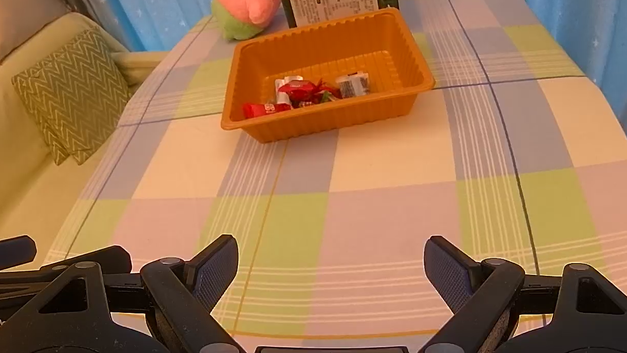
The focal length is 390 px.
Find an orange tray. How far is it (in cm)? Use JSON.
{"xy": [376, 43], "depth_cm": 61.6}
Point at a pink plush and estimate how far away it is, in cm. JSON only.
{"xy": [245, 4], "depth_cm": 70.9}
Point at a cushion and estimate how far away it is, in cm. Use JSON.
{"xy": [76, 94], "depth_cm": 115.0}
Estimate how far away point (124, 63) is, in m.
1.35
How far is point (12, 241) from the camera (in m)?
0.19
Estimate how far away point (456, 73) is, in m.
0.56
